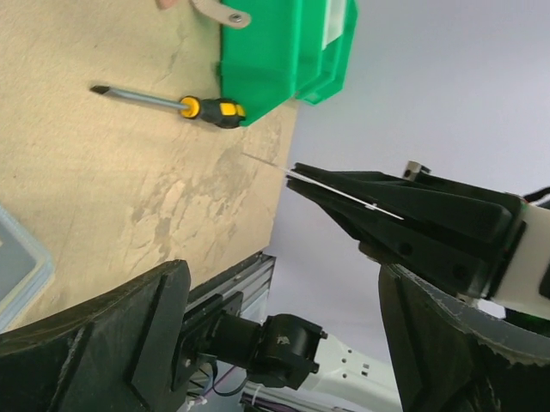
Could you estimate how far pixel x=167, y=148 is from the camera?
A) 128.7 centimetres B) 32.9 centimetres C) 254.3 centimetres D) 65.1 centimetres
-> B
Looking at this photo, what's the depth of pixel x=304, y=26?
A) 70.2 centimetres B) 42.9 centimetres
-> B
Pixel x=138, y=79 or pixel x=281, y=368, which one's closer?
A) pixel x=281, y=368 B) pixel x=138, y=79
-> B
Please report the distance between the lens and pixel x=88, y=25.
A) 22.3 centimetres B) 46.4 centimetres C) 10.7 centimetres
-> A
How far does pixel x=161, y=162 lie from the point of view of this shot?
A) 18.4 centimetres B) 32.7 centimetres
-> B
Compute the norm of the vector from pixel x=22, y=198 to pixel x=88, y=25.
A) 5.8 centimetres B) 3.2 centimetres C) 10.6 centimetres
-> C
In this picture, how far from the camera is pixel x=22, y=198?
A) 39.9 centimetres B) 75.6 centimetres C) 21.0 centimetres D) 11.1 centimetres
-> C
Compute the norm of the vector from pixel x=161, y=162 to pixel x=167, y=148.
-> 1.3 centimetres.
